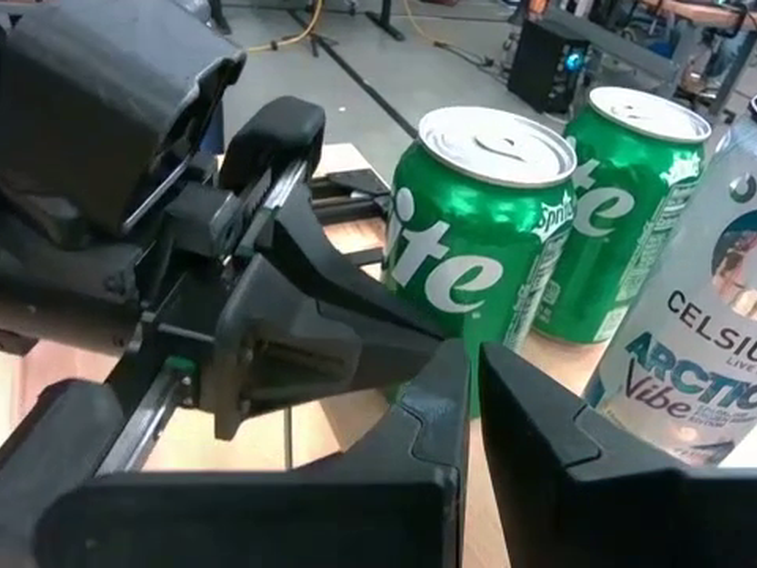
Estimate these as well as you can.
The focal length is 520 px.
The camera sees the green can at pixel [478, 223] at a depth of 6 in.
